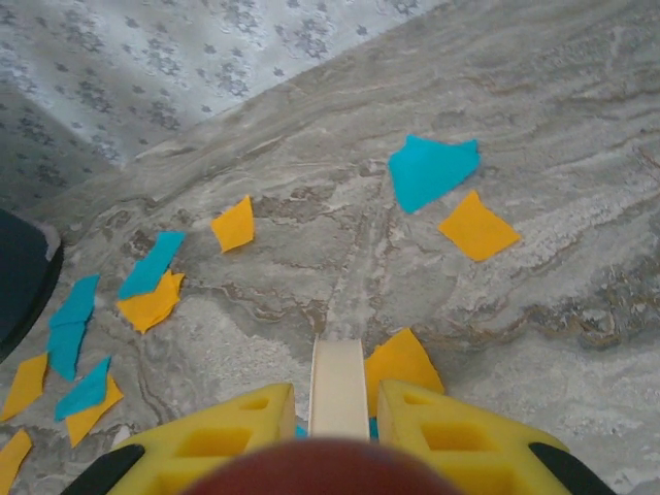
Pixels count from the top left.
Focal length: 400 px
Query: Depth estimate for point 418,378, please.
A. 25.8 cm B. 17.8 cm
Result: A. 25.8 cm
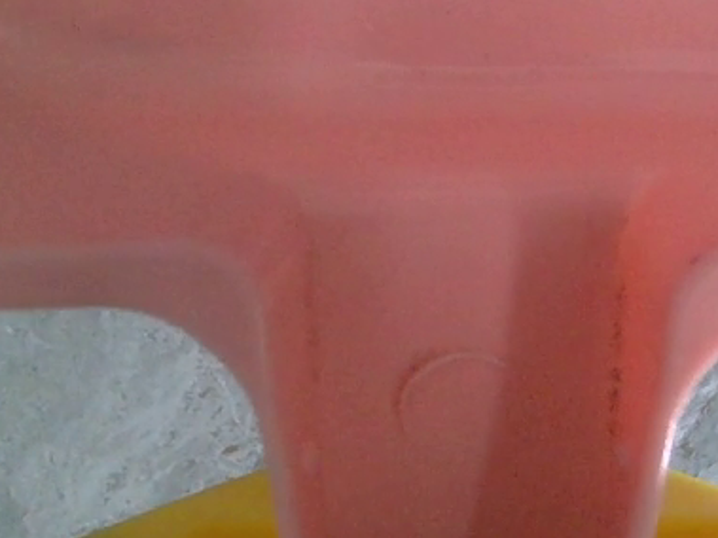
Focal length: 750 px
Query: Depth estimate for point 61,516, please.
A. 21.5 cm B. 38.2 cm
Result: A. 21.5 cm
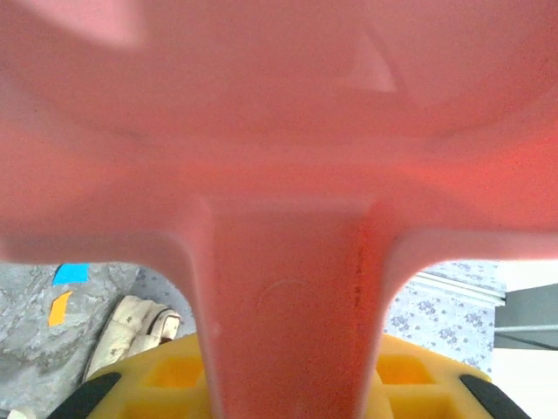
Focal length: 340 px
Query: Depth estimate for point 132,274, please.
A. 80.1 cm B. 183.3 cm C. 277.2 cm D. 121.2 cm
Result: A. 80.1 cm
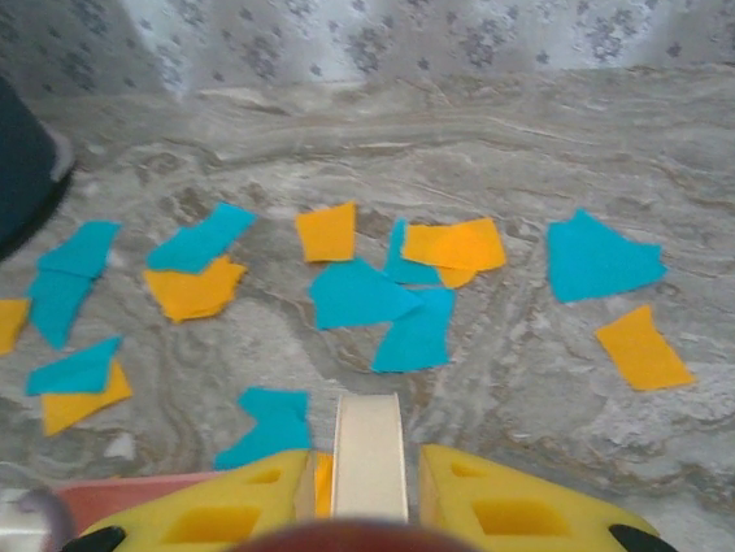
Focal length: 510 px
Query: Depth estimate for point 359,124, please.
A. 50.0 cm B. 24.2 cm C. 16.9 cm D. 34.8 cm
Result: A. 50.0 cm
